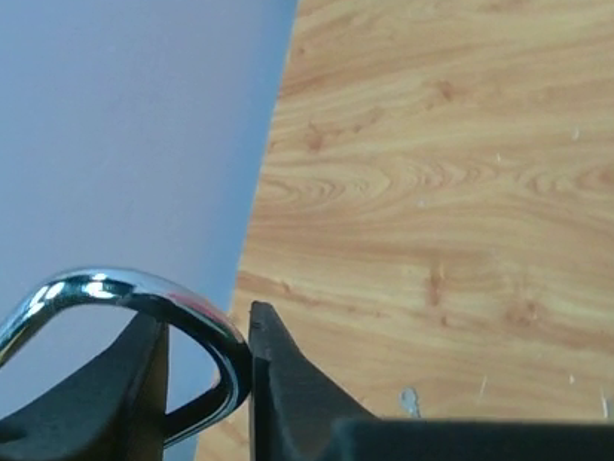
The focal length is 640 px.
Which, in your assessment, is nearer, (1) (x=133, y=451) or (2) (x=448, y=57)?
(1) (x=133, y=451)

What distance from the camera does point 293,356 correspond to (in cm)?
10.8

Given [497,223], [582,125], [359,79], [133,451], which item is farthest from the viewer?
[359,79]

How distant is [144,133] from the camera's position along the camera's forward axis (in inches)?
30.48

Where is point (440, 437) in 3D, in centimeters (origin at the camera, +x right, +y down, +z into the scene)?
(0.7, 1.1, 3.5)

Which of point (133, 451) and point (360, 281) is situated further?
point (360, 281)

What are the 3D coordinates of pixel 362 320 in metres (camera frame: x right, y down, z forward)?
(0.050, 0.085, 0.612)

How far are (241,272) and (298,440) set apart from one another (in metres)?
0.730

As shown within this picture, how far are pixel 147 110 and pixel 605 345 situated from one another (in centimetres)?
56.4

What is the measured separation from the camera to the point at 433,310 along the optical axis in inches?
21.55

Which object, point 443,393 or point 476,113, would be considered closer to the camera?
point 443,393

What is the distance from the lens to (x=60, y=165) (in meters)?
0.715

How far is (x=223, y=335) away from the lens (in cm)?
12.2

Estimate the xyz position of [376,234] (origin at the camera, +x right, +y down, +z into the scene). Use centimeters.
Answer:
(6.5, 0.4, 62.3)

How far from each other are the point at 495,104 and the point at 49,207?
485 millimetres

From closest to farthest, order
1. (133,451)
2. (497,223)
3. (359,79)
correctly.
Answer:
(133,451) → (497,223) → (359,79)

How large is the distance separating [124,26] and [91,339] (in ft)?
1.243

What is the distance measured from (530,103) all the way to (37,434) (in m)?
0.513

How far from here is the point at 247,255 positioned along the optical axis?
799 mm

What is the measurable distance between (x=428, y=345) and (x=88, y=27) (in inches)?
20.53

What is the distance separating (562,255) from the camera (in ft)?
1.542

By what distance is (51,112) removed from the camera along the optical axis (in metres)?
0.707

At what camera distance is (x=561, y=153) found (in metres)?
0.491
